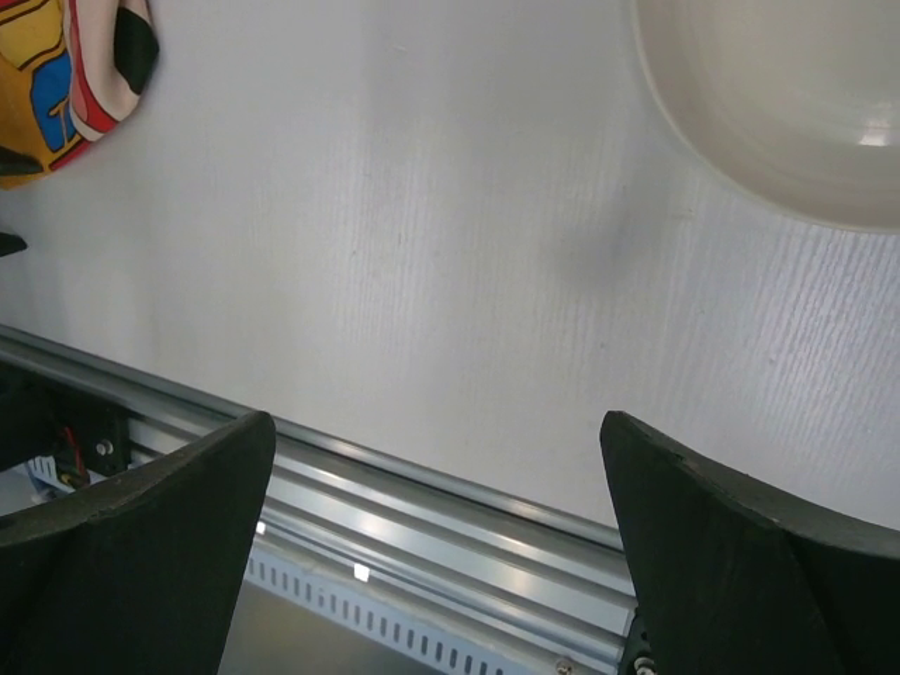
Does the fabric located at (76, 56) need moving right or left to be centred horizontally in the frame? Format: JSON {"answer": "right"}
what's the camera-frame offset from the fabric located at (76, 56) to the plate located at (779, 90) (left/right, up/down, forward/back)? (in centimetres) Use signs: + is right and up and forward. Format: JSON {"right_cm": 36.8, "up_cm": -7.6, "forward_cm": -11.9}
